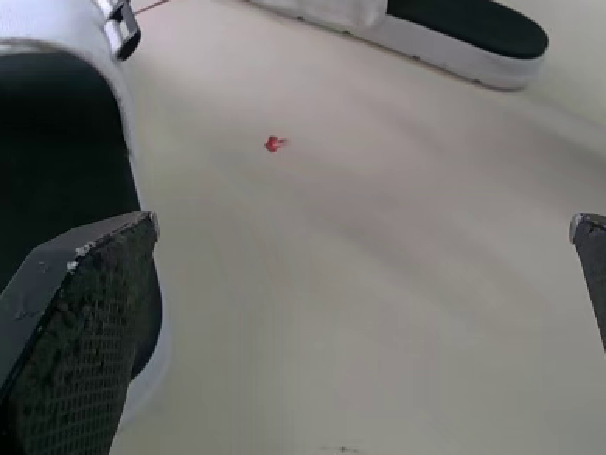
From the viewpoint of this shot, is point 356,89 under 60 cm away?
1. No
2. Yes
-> 2
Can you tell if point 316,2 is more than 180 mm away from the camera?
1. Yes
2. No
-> 1
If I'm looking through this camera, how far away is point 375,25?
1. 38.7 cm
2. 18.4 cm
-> 1
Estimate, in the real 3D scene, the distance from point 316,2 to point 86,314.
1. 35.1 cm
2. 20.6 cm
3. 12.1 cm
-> 1
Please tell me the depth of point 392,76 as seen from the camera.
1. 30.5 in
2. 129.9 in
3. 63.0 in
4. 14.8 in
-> 4
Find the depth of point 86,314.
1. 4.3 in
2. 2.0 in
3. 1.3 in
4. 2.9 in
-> 4
